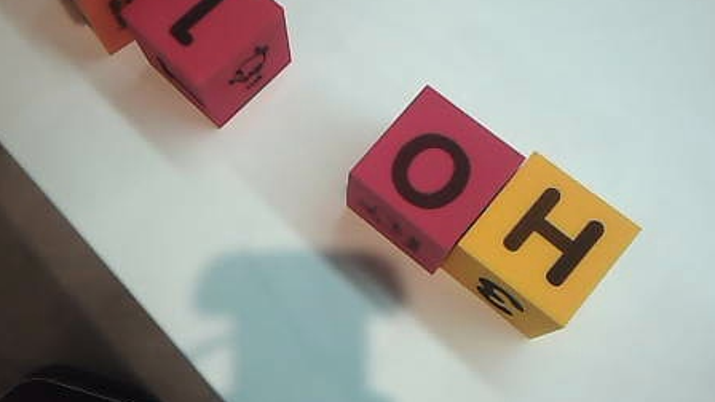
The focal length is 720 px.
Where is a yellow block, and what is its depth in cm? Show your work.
Location: (540, 249)
Edges: (493, 307), (586, 189)
Size in pixels = sqrt((586 - 493)**2 + (307 - 189)**2) = 150 px
Actual size ~ 6.2 cm
Distance from the camera = focal length * actual size / size in pixels = 720 * 6.2 / 150 = 29.8 cm
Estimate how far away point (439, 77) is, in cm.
35.3
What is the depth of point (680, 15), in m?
0.357
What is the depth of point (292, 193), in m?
0.340
